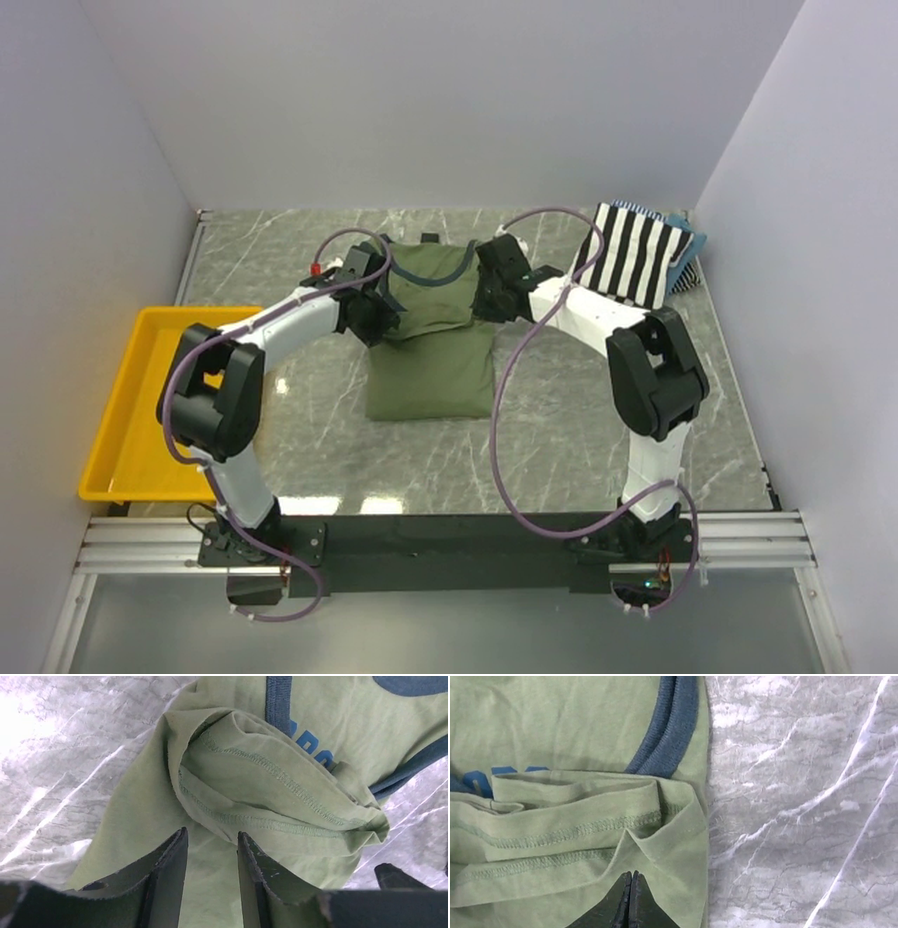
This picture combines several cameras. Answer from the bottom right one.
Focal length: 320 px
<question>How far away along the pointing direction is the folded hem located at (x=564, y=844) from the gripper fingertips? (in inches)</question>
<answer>Roughly 1.3 inches</answer>
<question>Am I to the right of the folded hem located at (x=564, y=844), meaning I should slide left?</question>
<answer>Yep</answer>
